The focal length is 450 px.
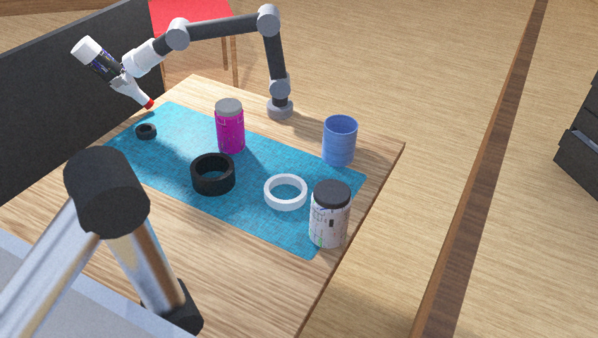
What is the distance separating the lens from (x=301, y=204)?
0.999 m

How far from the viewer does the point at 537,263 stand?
1.760m

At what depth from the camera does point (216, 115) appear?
1.064 metres

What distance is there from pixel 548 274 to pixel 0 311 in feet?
5.973

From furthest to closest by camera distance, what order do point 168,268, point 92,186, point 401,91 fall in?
point 401,91 → point 168,268 → point 92,186

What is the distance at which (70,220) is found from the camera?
0.402 meters

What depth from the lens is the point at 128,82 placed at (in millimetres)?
1117

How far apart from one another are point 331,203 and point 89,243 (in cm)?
49.0

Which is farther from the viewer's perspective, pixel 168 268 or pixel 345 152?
pixel 345 152

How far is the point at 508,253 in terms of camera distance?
5.879 ft

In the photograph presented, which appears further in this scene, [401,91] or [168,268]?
[401,91]

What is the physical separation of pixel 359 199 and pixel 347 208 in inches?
7.15

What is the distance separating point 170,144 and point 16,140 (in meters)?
0.372

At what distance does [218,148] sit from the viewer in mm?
1133

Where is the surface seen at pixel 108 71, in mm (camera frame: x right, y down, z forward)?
(-479, -245, 1133)

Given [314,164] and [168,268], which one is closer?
[168,268]

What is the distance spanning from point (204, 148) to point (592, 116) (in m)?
1.742

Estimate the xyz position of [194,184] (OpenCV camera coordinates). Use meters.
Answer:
(-0.236, 0.036, 1.015)

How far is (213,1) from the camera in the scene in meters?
2.441

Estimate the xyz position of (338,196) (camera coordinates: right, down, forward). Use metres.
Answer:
(0.075, 0.051, 0.846)

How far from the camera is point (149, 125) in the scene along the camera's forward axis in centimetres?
117.9

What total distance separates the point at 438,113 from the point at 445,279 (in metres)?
2.299

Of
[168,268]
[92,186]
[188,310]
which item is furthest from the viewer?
[188,310]
